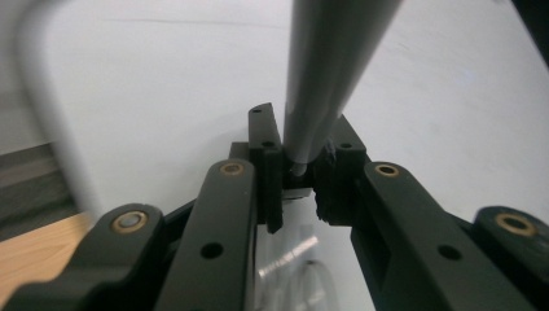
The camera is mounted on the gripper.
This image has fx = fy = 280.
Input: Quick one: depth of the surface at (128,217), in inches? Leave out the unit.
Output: 2.5
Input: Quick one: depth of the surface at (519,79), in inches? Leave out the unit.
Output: 9.5
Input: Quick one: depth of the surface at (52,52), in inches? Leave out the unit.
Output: 3.7
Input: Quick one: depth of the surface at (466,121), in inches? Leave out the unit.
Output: 7.5
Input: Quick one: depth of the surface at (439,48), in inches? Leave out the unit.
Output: 7.9
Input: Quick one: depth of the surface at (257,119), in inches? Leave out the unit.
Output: 4.0
